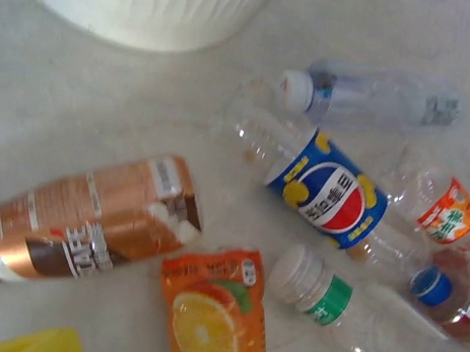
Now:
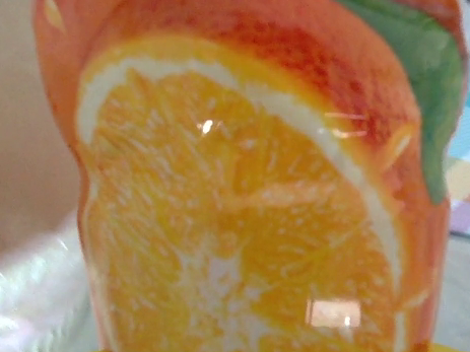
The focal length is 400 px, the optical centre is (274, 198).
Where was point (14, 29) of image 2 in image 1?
out of view
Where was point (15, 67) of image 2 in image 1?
out of view
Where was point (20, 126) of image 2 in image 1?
out of view
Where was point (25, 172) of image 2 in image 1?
out of view
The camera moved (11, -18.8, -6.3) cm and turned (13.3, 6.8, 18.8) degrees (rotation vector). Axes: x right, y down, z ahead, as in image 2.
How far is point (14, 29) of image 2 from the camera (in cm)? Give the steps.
Same point in image 1: out of view, so can't triangulate
Estimated depth ~ 29.0 cm
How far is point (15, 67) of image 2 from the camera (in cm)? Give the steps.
Same point in image 1: out of view, so can't triangulate
Estimated depth ~ 31.4 cm
